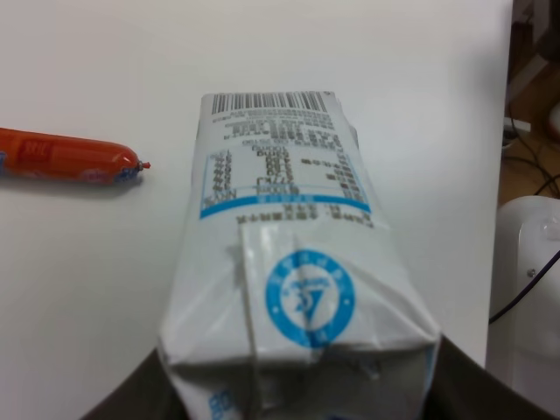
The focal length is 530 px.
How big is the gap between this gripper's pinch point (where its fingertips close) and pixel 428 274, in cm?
25.2

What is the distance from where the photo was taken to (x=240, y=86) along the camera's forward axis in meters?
0.39

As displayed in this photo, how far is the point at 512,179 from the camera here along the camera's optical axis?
1021 millimetres

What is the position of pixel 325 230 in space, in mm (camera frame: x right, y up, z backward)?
(7, -3, -88)

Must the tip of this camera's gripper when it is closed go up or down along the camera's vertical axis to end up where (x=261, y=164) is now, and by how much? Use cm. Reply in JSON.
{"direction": "up", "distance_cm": 3.7}

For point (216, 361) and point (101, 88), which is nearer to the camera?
point (216, 361)

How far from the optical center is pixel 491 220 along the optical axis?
0.37m

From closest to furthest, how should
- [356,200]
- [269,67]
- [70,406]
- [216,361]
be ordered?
[216,361]
[356,200]
[70,406]
[269,67]

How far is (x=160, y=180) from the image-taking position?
35.9 centimetres

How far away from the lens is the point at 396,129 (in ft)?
1.24

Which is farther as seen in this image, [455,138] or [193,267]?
[455,138]

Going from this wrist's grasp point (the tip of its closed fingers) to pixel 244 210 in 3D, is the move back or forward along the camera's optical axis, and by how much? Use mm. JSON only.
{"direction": "back", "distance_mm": 28}

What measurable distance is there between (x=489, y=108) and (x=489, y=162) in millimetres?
43

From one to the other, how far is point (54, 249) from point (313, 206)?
293 mm

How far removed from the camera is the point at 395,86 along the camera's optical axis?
39.0 cm

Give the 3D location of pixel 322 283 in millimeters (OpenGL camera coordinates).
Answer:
(6, -11, -80)

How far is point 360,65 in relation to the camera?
0.40 meters

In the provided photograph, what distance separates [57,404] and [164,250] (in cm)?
10.9

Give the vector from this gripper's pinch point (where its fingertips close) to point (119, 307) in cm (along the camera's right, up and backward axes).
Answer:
(-10.6, -3.2, -21.5)

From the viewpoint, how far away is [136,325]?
13.08 inches

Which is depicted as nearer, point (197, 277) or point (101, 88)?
point (197, 277)

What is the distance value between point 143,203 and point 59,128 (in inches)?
3.05

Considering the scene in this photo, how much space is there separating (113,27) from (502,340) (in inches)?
16.57

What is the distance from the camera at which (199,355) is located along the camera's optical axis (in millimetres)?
75

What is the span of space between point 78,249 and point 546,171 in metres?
0.94

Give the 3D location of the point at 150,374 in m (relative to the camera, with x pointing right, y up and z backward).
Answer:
(-0.021, -0.026, -0.085)

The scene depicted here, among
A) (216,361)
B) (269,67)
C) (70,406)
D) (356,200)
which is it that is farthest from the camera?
(269,67)
